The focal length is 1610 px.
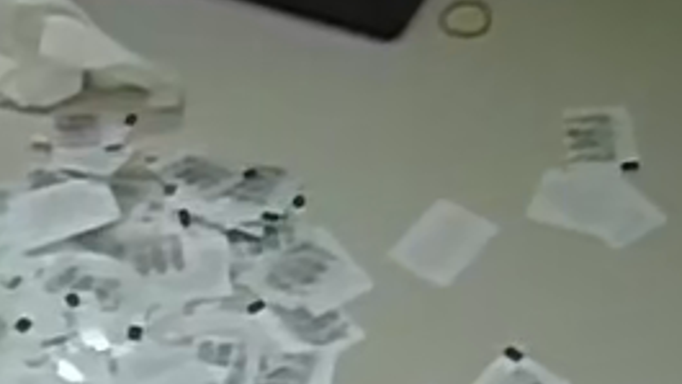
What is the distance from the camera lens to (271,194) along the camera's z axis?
53.2 cm

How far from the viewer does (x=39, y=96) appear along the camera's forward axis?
1.843 feet

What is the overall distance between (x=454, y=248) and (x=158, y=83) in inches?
4.96

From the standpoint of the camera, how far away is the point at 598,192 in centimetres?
53.9

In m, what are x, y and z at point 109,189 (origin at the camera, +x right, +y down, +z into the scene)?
(-0.075, -0.001, 0.520)

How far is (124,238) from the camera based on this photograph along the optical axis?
523 mm

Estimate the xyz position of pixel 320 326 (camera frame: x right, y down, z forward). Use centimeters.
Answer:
(-0.6, 4.1, 50.3)

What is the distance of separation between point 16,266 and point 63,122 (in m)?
0.07

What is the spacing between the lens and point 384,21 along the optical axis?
0.59 meters

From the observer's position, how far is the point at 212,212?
526 millimetres

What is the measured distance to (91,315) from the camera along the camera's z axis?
49.4 centimetres

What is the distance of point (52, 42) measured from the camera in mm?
543

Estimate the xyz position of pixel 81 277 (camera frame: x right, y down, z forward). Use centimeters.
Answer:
(-8.1, 2.7, 50.5)

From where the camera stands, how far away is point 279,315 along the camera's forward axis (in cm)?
50.5

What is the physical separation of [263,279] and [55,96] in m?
0.11

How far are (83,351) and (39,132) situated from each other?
0.341ft
